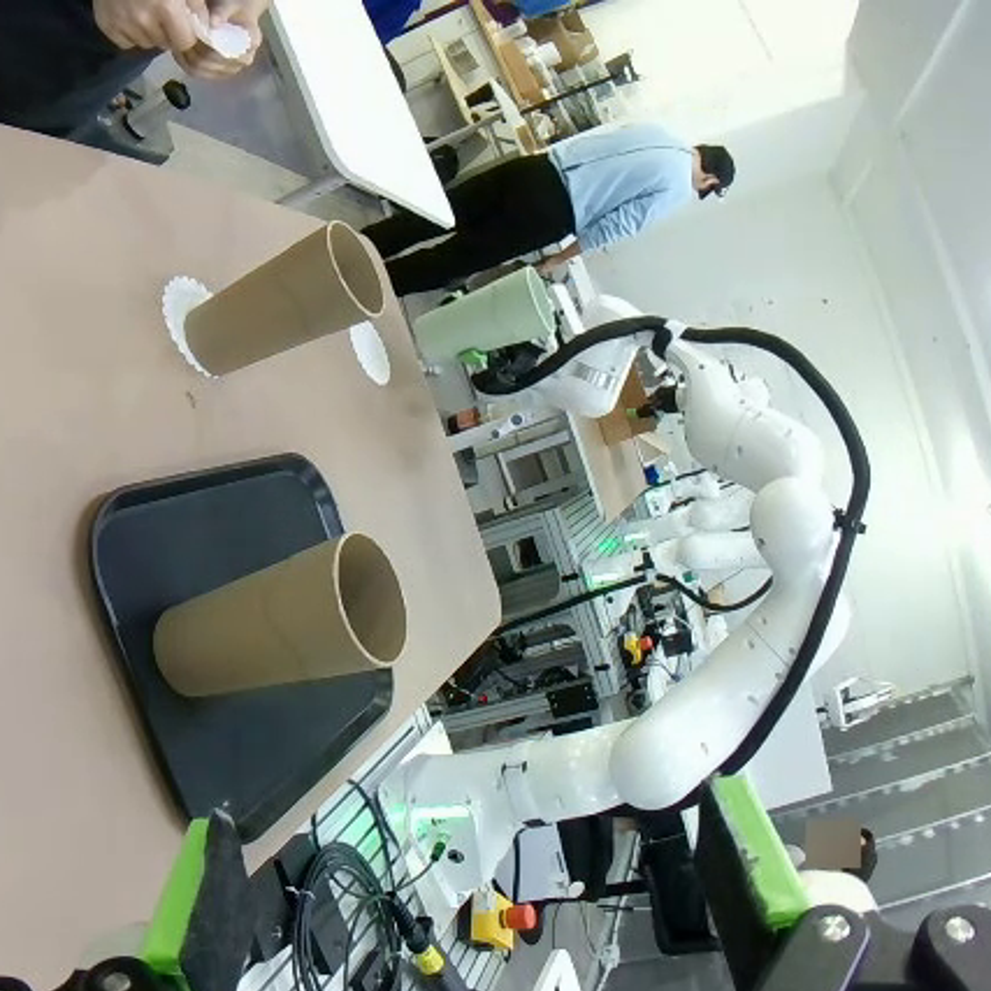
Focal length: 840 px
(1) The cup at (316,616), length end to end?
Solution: 174mm
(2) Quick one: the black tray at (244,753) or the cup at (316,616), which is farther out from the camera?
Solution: the black tray
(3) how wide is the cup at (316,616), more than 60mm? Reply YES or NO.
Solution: YES
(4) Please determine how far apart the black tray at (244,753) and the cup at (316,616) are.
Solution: 182mm
